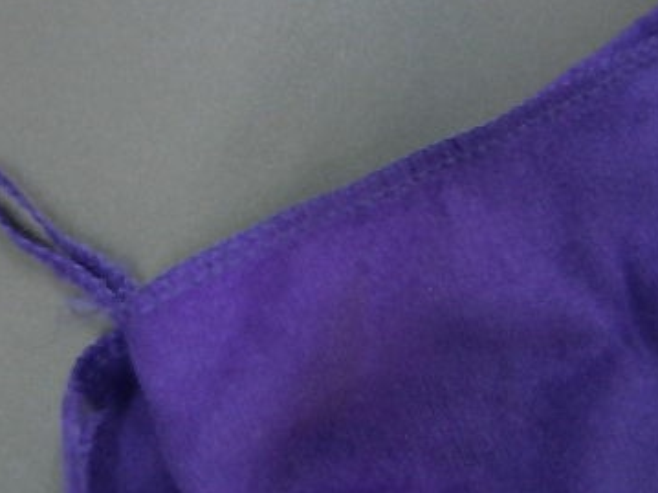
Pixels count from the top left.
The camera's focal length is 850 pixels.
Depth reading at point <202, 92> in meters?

0.197m.

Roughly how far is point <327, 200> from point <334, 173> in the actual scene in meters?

0.018m.

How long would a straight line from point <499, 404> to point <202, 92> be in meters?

0.098m.

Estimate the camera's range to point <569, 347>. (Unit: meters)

0.190m.

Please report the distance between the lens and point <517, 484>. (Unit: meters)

0.183m.

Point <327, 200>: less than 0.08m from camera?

Nope.

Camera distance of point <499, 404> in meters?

0.186m.

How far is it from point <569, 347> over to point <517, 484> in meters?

0.033m.

